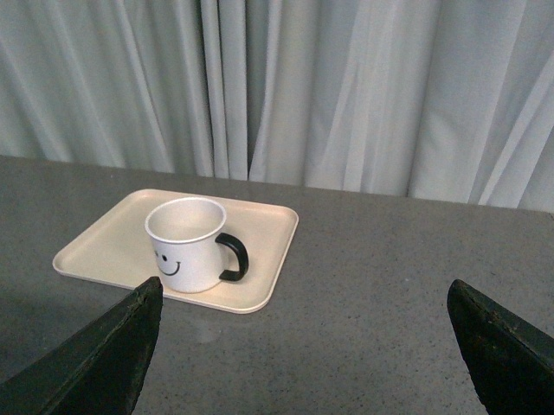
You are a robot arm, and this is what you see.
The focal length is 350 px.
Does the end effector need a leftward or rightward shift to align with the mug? left
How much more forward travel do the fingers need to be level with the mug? 321 mm
